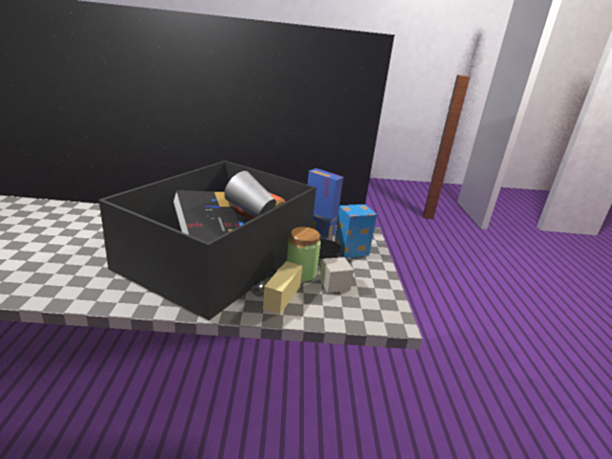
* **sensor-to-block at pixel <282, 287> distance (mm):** 835
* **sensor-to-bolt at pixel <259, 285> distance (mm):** 878
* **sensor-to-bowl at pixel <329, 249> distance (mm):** 1104
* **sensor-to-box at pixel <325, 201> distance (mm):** 1142
